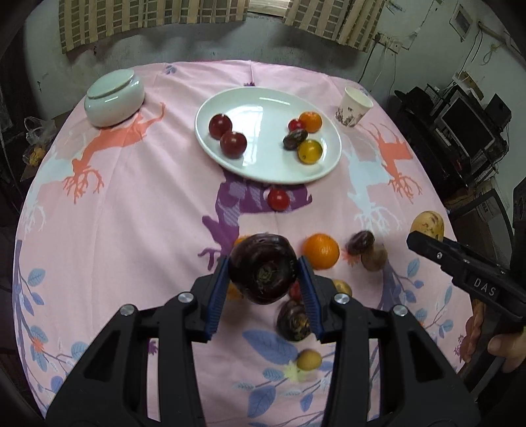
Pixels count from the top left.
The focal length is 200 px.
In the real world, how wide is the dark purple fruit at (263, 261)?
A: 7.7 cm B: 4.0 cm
B: 4.0 cm
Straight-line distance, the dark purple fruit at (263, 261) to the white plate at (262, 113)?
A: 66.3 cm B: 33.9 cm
B: 33.9 cm
